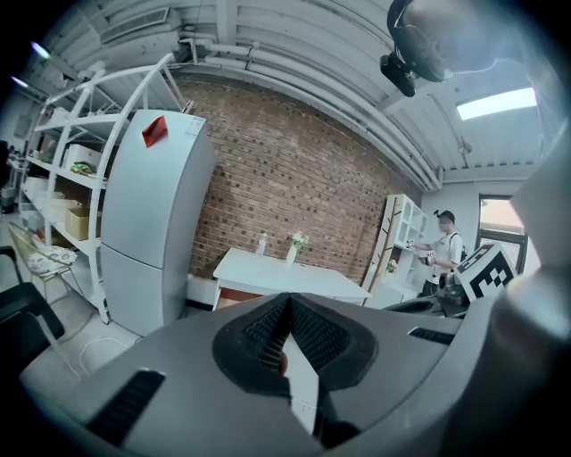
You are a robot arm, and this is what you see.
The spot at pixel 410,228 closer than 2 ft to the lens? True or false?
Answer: False
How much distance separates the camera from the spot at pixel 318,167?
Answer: 4.5 ft.
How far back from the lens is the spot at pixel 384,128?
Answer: Its depth is about 3.9 ft.
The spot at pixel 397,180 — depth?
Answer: It's roughly 5.7 ft from the lens.
